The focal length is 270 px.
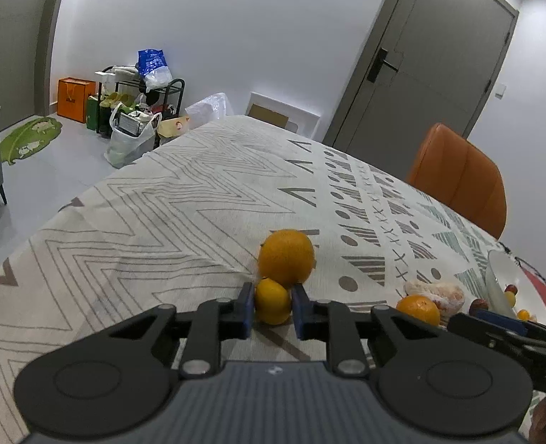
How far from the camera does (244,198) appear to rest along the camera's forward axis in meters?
0.249

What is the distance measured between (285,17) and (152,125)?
1.028 m

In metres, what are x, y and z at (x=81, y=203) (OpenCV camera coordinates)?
(-0.155, -0.016, 0.173)

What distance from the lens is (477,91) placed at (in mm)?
1191

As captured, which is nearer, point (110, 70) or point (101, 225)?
point (101, 225)

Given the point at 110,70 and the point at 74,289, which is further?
the point at 110,70

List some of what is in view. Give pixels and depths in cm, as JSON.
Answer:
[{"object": "small yellow citrus", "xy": [272, 301], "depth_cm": 13.8}, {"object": "large orange", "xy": [286, 258], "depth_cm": 16.3}, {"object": "table", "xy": [152, 210], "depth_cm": 19.8}]

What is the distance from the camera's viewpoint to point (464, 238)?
37.5 centimetres

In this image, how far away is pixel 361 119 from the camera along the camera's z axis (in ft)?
4.952

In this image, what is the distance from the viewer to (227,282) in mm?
170

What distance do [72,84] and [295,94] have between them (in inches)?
71.53

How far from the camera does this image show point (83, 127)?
1655 millimetres

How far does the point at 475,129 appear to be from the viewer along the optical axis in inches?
51.08

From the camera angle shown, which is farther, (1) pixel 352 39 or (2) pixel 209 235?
(1) pixel 352 39

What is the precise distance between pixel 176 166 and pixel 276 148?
168mm

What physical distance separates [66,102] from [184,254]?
8.037ft

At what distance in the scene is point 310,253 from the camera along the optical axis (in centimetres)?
17.3

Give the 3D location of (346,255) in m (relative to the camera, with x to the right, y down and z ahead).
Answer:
(0.065, 0.030, 0.229)
